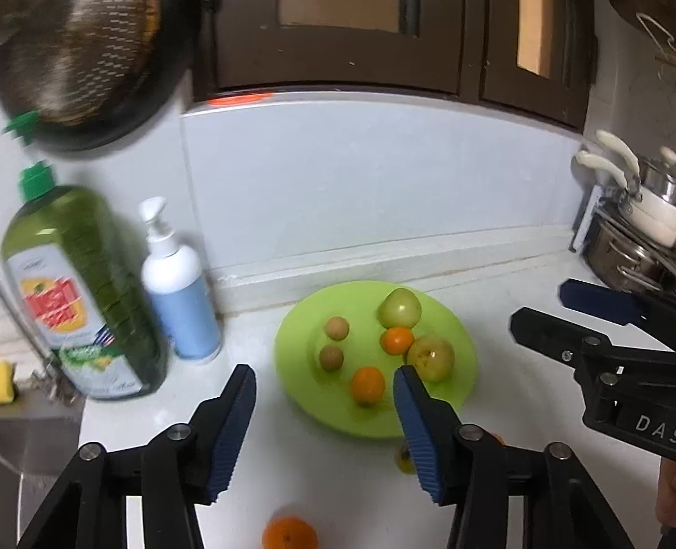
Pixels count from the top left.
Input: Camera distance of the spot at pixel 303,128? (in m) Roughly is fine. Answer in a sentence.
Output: From the viewpoint of this photo, the spot at pixel 303,128 is 0.31 m away.
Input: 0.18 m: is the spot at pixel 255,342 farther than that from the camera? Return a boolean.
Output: true
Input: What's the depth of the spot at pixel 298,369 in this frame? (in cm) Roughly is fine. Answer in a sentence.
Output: The depth of the spot at pixel 298,369 is 31 cm.
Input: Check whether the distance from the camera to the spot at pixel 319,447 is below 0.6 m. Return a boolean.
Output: true
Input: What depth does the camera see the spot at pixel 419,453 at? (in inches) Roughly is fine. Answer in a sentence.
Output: The spot at pixel 419,453 has a depth from the camera of 3 in.
